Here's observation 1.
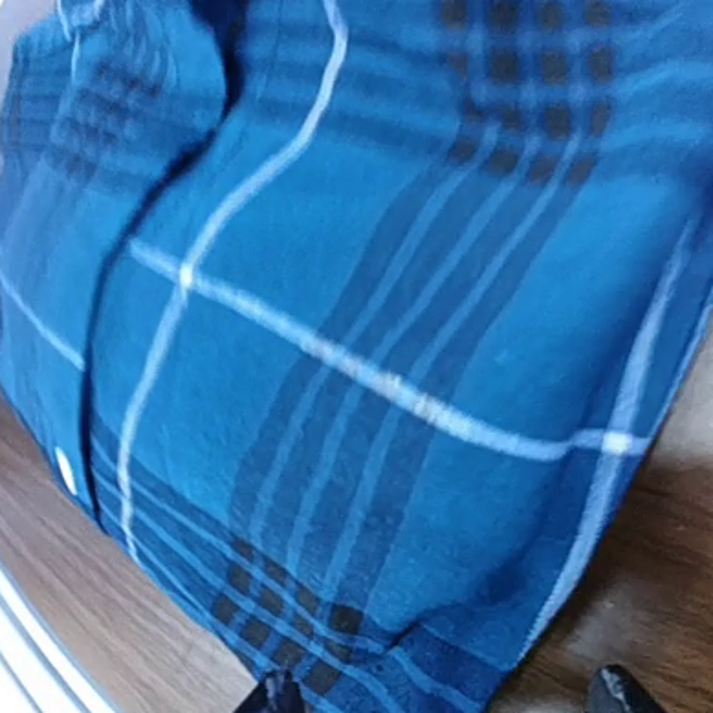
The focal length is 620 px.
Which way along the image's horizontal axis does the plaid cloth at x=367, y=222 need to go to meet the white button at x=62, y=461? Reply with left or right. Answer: left
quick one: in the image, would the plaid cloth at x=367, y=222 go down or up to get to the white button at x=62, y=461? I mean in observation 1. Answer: down
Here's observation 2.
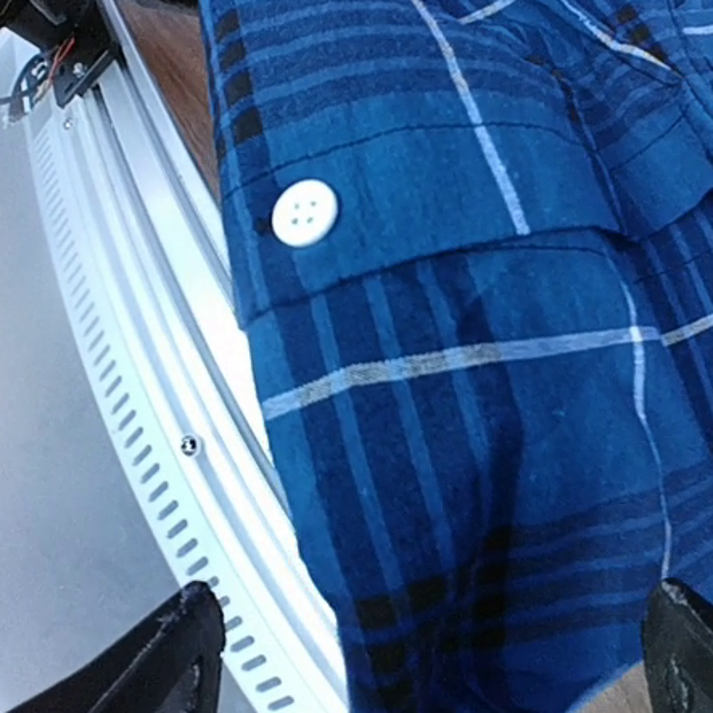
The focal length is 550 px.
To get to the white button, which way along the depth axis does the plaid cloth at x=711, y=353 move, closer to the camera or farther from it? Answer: closer
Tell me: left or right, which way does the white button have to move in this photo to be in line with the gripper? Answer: right
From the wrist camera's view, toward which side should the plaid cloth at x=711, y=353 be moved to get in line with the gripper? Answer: left
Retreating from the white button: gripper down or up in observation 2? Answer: down
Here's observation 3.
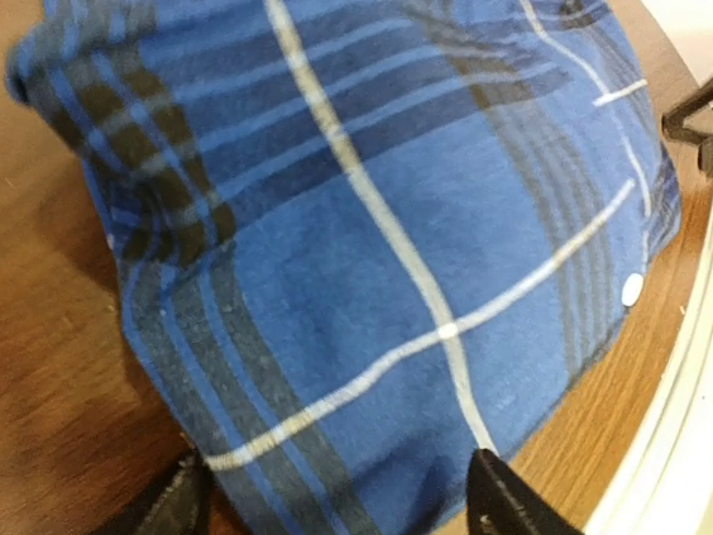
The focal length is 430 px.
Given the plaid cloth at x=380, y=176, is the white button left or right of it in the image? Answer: right
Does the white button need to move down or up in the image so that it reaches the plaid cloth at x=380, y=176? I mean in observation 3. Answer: up
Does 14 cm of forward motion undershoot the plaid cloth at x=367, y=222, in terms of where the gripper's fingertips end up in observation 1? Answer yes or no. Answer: no
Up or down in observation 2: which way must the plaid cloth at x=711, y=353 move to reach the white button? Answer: up
